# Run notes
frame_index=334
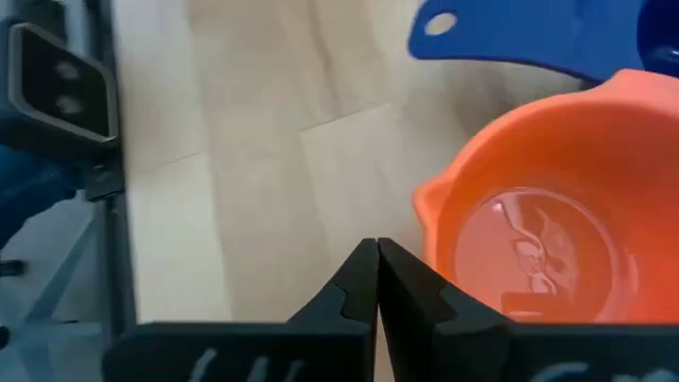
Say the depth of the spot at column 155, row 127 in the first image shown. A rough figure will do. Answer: 17 centimeters.
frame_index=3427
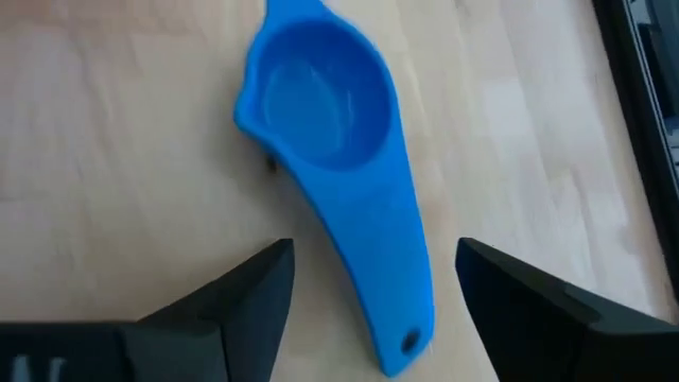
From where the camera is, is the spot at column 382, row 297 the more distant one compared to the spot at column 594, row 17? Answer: No.
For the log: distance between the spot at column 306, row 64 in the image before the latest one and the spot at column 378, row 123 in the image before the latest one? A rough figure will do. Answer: 5 centimeters.
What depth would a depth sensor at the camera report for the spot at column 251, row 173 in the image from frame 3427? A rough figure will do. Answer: 11 centimeters.
